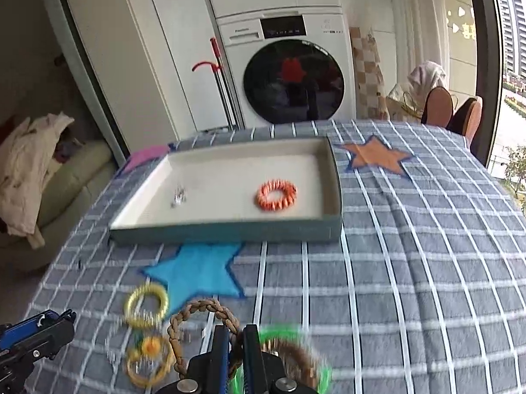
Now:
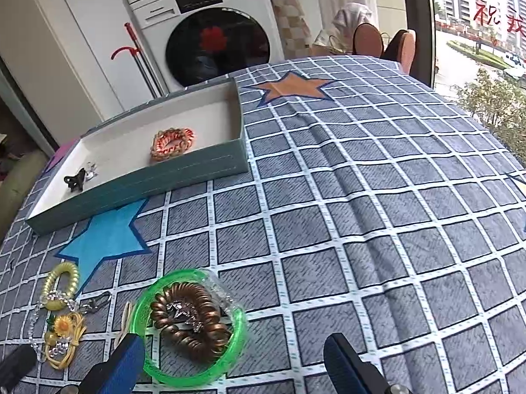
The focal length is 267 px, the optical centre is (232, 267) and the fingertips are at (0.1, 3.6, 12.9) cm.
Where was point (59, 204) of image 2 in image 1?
[154, 226]
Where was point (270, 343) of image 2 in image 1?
out of view
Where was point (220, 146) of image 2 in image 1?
[326, 220]
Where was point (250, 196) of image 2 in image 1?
[340, 269]
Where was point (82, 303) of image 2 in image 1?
[172, 330]
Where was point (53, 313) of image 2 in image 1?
[135, 330]
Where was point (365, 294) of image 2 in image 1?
[415, 371]
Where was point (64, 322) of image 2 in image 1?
[153, 344]
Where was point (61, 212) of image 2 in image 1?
[152, 233]
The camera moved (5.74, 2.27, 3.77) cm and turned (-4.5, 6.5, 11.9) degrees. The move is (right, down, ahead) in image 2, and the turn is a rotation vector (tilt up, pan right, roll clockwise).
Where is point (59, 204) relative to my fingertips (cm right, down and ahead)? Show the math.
Match in image 1: (154, 226)
Lens distortion: too large to triangulate
Depth ≈ 24.7 cm
Right of the camera ≈ -19.4 cm
Down from the camera ≈ -7.0 cm
From the fingertips = (right, down, depth) - fingertips = (-19.4, -7.0, 24.7) - (0.1, 3.6, 12.9) = (-19.5, -10.6, 11.8) cm
If I closed now, would that point be between the fingertips? no
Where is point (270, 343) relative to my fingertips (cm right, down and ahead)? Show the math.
Match in image 1: out of view, so can't triangulate
Depth ≈ 14.6 cm
Right of the camera = (x - centre x) × depth / focal length = (270 - 232) × 14.6 / 267 = 2.1 cm
Down from the camera = (y - centre y) × depth / focal length = (343 - 267) × 14.6 / 267 = 4.2 cm
From the fingertips = (right, down, depth) - fingertips = (2.1, 4.2, 14.6) - (0.1, 3.6, 12.9) = (2.0, 0.6, 1.7) cm
If I closed now, would that point be between the fingertips? maybe
